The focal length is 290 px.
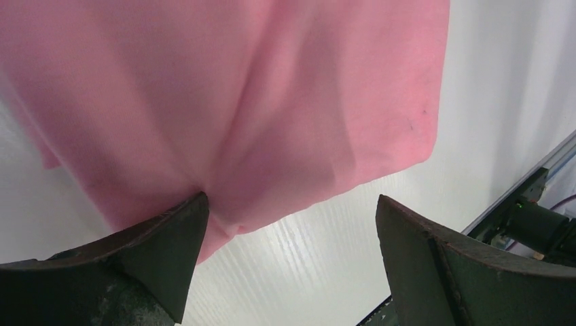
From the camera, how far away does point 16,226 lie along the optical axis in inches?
4.73

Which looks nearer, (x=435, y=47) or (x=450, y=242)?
(x=450, y=242)

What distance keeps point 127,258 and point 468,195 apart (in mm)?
378

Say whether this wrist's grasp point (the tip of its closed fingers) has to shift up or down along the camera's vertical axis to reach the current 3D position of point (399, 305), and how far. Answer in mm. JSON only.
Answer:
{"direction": "down", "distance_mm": 38}

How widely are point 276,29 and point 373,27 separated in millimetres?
56

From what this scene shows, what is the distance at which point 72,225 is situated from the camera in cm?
13.1

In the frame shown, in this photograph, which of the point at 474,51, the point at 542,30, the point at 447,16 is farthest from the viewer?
the point at 542,30

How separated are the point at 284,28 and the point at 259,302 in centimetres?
18.9

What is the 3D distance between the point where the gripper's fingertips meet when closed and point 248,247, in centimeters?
6.4

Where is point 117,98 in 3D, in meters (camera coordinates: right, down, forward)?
(-0.067, -0.026, 0.110)

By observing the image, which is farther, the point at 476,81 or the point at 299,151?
the point at 476,81

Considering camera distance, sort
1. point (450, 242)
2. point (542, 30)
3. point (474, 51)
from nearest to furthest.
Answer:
1. point (450, 242)
2. point (474, 51)
3. point (542, 30)

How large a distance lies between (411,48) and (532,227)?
15.59 inches

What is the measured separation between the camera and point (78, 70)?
10.2 centimetres

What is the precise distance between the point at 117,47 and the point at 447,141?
273 mm

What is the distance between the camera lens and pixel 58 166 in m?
0.119

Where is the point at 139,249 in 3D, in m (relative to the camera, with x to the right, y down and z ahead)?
(-0.043, 0.024, 0.082)

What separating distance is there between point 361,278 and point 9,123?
28.2cm

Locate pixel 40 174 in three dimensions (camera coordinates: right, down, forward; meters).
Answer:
(-0.103, 0.004, 0.118)

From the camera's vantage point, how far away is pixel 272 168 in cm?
14.9

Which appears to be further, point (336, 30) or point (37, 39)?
point (336, 30)

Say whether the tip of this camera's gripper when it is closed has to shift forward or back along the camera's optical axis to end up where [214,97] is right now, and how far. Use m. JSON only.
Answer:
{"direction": "back", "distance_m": 0.023}

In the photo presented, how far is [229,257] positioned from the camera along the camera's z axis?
188 millimetres

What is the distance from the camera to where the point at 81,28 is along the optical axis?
0.098 metres

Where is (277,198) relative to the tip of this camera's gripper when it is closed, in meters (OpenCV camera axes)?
(-0.007, 0.000, 0.008)

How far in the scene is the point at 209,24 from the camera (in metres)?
0.114

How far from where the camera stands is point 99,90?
107 millimetres
